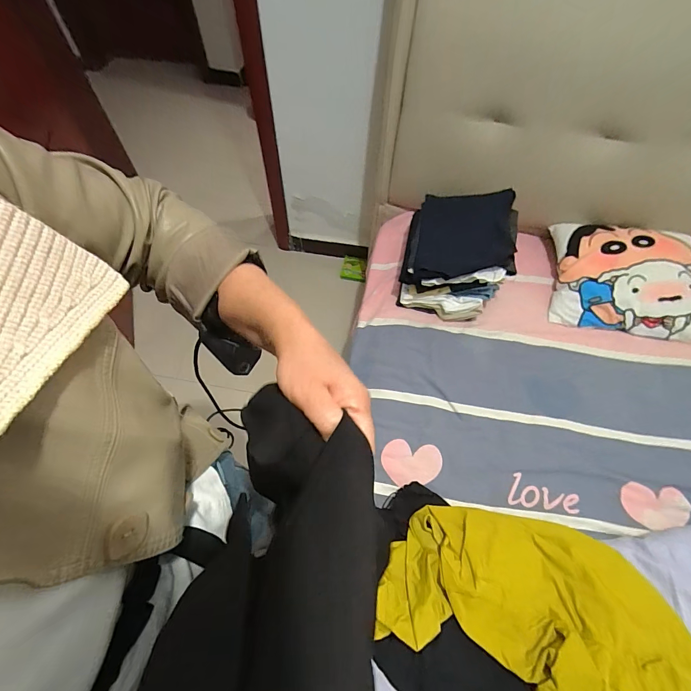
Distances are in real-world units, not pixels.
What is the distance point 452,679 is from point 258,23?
142.4cm

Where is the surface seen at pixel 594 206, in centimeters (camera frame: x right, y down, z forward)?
(100.0, -55.4, 146.0)

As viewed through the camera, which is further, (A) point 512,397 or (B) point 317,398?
(A) point 512,397

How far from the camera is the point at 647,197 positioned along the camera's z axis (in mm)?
1404

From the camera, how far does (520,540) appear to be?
0.69m

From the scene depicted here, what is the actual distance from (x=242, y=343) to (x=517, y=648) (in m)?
0.69

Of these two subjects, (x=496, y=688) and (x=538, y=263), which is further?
(x=538, y=263)

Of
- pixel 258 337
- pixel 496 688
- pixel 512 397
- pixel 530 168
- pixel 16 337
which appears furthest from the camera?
pixel 530 168

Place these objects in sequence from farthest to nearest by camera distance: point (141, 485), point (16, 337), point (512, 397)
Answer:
1. point (512, 397)
2. point (141, 485)
3. point (16, 337)

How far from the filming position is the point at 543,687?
1.783 feet

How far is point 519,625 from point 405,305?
0.79m

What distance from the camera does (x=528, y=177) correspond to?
1496 millimetres

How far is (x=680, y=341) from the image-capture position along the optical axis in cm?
103.4

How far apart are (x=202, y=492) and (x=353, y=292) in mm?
1488

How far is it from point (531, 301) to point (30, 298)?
1206 millimetres

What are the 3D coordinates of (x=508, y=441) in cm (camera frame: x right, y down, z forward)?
(40.5, 24.1, 87.8)

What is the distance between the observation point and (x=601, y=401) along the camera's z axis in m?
0.96

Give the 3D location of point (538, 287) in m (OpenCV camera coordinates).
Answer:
(0.616, -0.183, 1.152)

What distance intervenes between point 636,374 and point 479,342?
44.8 centimetres

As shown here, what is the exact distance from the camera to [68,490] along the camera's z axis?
0.626 ft

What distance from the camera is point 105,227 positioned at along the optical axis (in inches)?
10.40

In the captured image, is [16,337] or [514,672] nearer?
[16,337]

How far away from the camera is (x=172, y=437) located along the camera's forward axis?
10.60 inches
